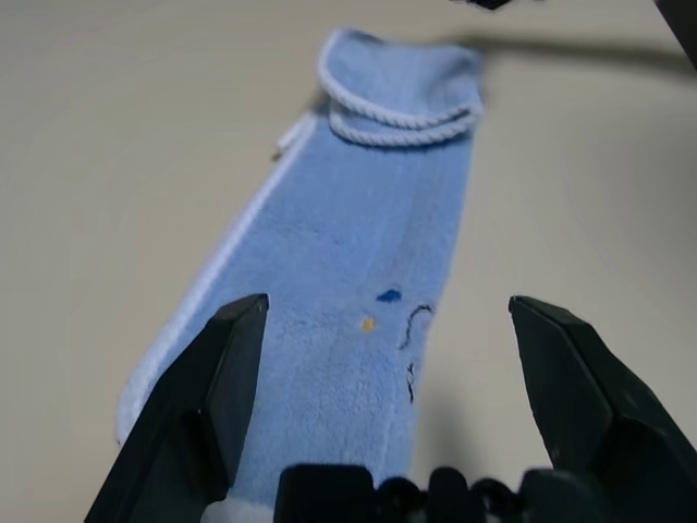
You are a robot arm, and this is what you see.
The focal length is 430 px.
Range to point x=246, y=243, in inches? 8.8 in.
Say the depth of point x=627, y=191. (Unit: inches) 10.1 in.
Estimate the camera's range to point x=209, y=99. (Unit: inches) 13.1 in.
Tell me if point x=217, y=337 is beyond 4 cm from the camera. Yes.
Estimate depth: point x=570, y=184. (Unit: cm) 26.0 cm.
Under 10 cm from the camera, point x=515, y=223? No.
